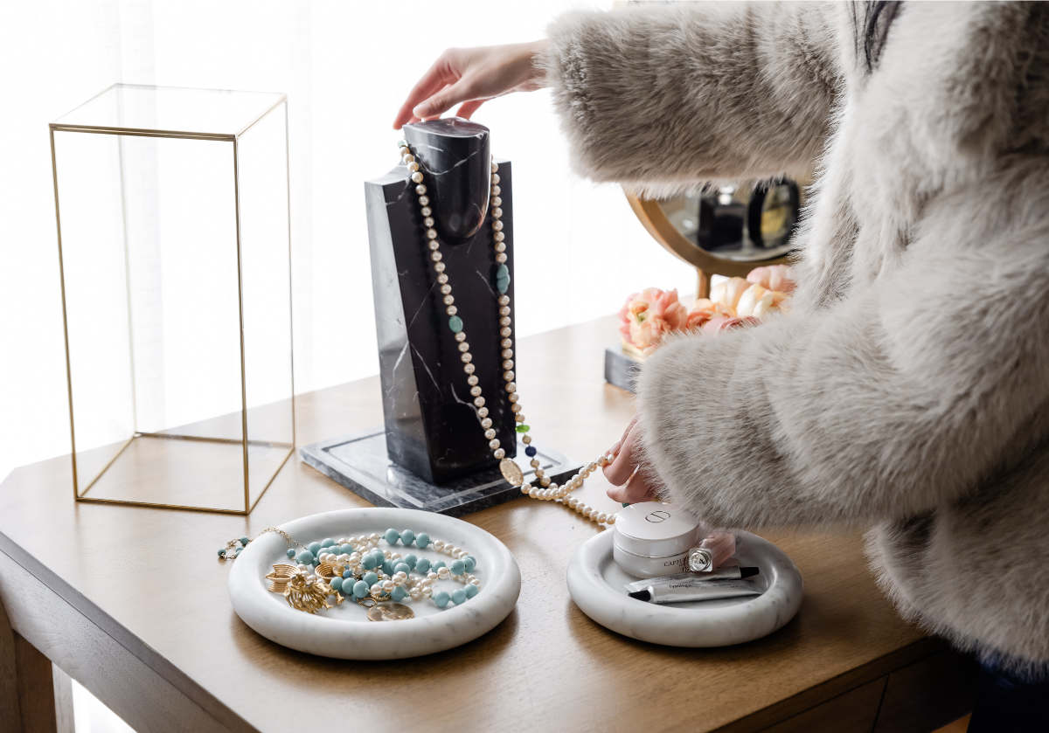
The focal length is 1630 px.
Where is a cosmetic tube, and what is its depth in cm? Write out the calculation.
Location: (698, 591)
Edges: (628, 595), (760, 587)
Size in pixels = √((760 - 628)² + (595 - 587)²) = 132 px
True size ≈ 9.6 cm
Depth = focal length × true size / size in pixels = 1630 × 9.6 / 132 = 118.5 cm
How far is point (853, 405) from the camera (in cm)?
107.1
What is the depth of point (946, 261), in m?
1.05
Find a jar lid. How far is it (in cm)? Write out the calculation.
Location: (655, 529)
Edges: (613, 528), (698, 532)
Size in pixels = √((698 - 613)² + (532 - 528)²) = 85 px
True size ≈ 6.5 cm
Depth = focal length × true size / size in pixels = 1630 × 6.5 / 85 = 124.6 cm
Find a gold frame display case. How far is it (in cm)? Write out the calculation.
Location: (175, 294)
Edges: (169, 87), (182, 508)
Size in pixels = √((182 - 169)² + (508 - 87)²) = 421 px
True size ≈ 35.1 cm
Depth = focal length × true size / size in pixels = 1630 × 35.1 / 421 = 135.9 cm
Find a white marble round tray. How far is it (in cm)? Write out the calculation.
Location: (350, 614)
Edges: (230, 593), (519, 585)
Size in pixels = √((519 - 230)² + (593 - 585)²) = 289 px
True size ≈ 20.6 cm
Depth = focal length × true size / size in pixels = 1630 × 20.6 / 289 = 116.2 cm
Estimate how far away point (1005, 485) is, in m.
1.10
